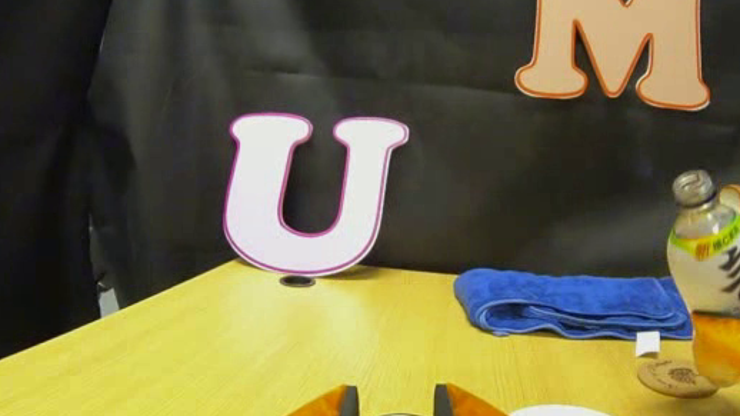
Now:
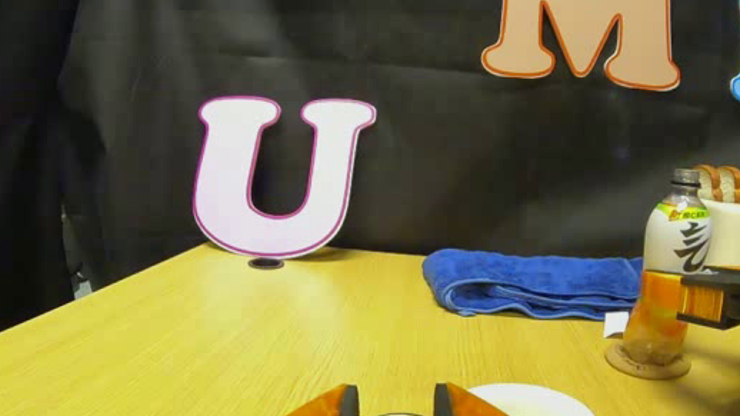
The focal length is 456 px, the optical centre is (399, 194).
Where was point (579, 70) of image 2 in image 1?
[611, 90]
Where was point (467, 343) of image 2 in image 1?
[502, 364]
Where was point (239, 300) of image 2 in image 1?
[272, 319]
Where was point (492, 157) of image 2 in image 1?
[524, 177]
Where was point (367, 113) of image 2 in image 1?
[400, 132]
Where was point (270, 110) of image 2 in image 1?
[302, 128]
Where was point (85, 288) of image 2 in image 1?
[109, 300]
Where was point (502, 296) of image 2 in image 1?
[535, 316]
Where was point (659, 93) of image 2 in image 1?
[689, 113]
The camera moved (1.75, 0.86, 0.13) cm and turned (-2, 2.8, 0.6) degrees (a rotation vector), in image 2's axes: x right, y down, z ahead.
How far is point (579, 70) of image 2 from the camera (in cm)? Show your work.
Match in image 1: (611, 90)
Lens distortion: too large to triangulate
Estimated depth ~ 68.3 cm
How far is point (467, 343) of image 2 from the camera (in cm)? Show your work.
Match in image 1: (502, 364)
Lens distortion: too large to triangulate
Estimated depth ~ 43.4 cm
